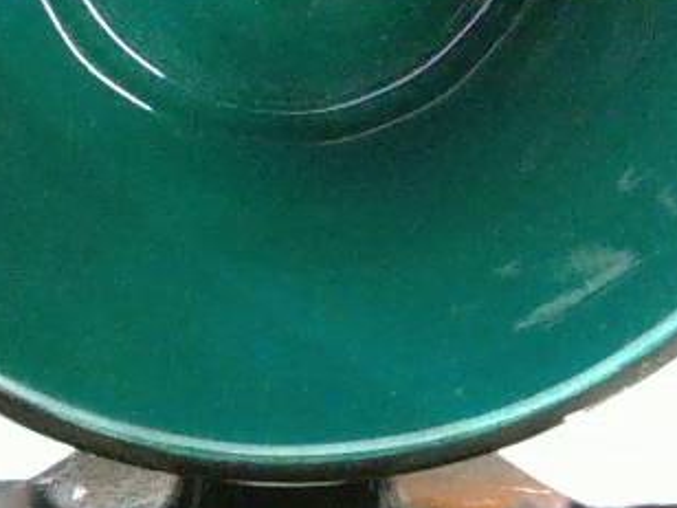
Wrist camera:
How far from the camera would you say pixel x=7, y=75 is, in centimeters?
Pixel x=7, y=75 lies at roughly 12.0 cm from the camera.
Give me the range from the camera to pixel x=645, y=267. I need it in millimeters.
The estimated depth of pixel x=645, y=267 from the camera is 87 mm.
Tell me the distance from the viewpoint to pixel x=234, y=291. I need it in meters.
The camera is separated from pixel x=234, y=291 by 0.106 m.
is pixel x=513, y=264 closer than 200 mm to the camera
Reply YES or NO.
YES
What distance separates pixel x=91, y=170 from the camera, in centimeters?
From the viewpoint of this photo, pixel x=91, y=170 is 12.0 cm away.
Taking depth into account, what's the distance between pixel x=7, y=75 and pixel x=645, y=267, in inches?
A straight line from pixel x=7, y=75 to pixel x=645, y=267 would be 3.5 in long.
